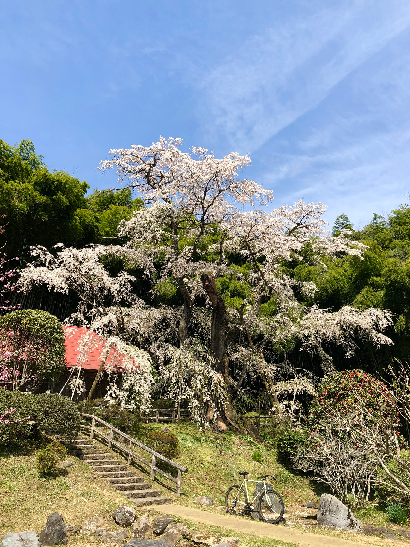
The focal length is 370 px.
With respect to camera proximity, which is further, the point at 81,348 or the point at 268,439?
the point at 268,439

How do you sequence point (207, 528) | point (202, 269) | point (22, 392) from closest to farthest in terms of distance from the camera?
point (207, 528) < point (22, 392) < point (202, 269)

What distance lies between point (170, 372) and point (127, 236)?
668 cm

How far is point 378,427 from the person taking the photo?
22.1 feet

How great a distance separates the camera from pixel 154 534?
6.10 m

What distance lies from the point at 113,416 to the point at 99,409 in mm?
480

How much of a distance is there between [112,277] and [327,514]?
10.7m

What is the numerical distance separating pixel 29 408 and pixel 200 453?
514 cm

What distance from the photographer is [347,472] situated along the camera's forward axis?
30.6 feet

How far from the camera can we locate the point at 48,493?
266 inches

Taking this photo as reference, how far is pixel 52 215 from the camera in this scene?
12.8m

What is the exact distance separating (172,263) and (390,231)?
36.4 ft

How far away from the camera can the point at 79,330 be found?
14281 millimetres

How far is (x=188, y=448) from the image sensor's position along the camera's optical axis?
1075 centimetres

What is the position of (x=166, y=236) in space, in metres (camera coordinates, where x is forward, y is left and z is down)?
(14.45, 1.51, -1.46)

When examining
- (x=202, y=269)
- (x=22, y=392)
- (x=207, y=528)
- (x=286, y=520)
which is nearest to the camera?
(x=207, y=528)

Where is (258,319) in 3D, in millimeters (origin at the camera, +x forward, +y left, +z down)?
(13703, -2009, 1702)

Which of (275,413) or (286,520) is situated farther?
(275,413)

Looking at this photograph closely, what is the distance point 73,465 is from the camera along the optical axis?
26.7 ft

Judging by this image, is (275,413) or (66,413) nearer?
(66,413)

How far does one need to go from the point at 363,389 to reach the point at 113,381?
770cm

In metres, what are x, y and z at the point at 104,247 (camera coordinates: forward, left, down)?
(12.16, 3.35, -0.87)

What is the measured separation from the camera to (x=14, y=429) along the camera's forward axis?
764cm
